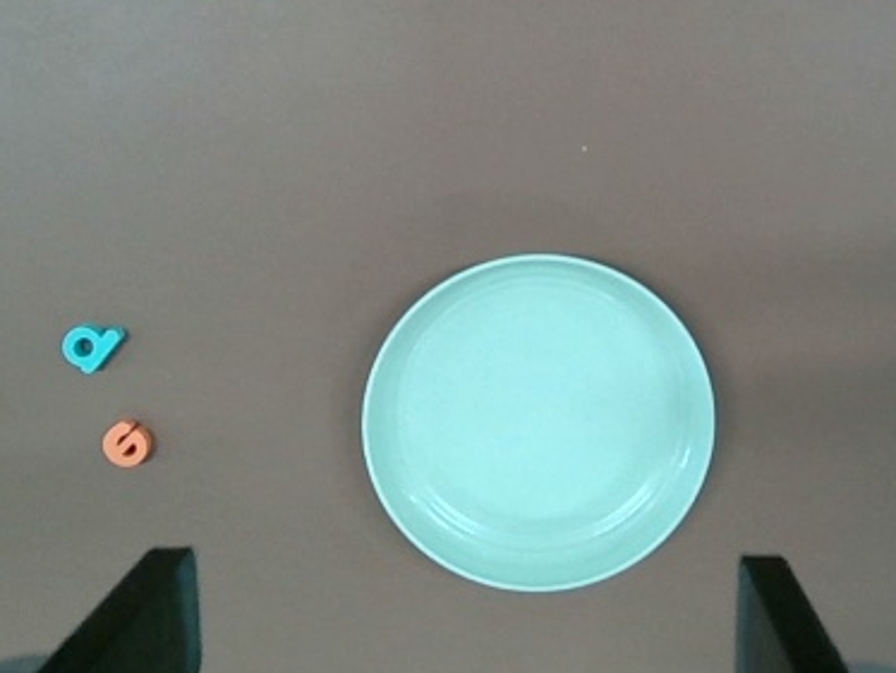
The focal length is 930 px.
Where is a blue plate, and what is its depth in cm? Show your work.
Pixel: (540, 396)
Opposite edges: (362, 422), (712, 422)
Size in pixels = 712 - 362 = 350 px
True size ≈ 19.9 cm
Distance = focal length · true size / size in pixels = 930 · 19.9 / 350 = 52.9 cm
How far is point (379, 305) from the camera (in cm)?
53.3
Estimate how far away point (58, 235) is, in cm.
52.4
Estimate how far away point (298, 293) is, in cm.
53.1
